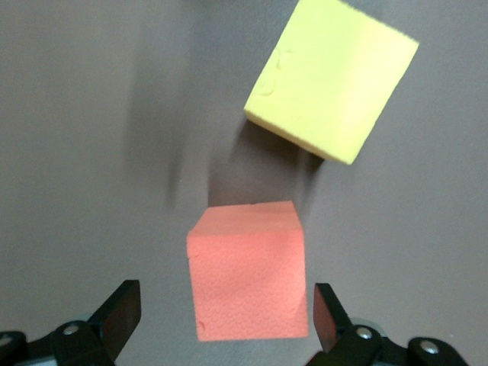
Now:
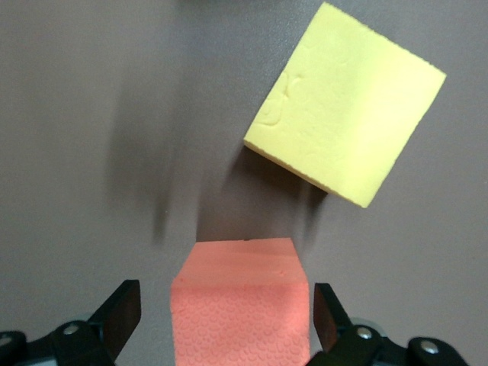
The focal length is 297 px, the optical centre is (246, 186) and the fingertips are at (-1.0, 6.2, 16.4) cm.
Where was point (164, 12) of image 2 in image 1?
[171, 1]
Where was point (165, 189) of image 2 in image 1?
[178, 160]
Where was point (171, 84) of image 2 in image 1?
[180, 66]
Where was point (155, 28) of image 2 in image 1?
[164, 16]
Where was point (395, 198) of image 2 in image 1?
[386, 162]
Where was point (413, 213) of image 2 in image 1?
[403, 174]
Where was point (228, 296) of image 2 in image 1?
[235, 242]
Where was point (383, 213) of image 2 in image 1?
[375, 176]
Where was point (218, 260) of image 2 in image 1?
[227, 218]
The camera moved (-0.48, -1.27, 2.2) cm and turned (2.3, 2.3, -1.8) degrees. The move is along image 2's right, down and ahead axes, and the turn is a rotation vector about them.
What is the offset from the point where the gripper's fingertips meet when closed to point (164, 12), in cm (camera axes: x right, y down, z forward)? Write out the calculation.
Same point in image 1: (171, 1)
Lens distortion: small
Without the rotation = (171, 1) rotated by (-2.3, -2.3, 1.8) degrees = (166, 13)
Shift in x = 166 - 164 = 2 px, too small to triangulate
Estimated depth: about 17.1 cm
Right of the camera = (x - centre x) * depth / focal length = (164 - 246) * 17.1 / 297 = -4.7 cm
Down from the camera = (y - centre y) * depth / focal length = (12 - 186) * 17.1 / 297 = -10.0 cm
From the fingertips = (right, down, depth) - fingertips = (-4.7, -10.0, 17.1) - (-1.0, 6.2, 16.4) = (-3.7, -16.2, 0.7) cm
If I closed now, would that point be between the fingertips? no
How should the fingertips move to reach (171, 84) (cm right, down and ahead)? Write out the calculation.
Same point in image 1: (180, 66)
Lens distortion: small
Without the rotation = (180, 66) rotated by (-2.3, -2.3, 1.8) degrees = (172, 76)
Shift in y = 76 - 84 = -8 px, too small to triangulate
Estimated depth: about 17.5 cm
Right of the camera = (x - centre x) * depth / focal length = (171 - 246) * 17.5 / 297 = -4.4 cm
Down from the camera = (y - centre y) * depth / focal length = (84 - 186) * 17.5 / 297 = -6.0 cm
From the fingertips = (right, down, depth) - fingertips = (-4.4, -6.0, 17.5) - (-1.0, 6.2, 16.4) = (-3.4, -12.2, 1.1) cm
If I closed now, would that point be between the fingertips? no
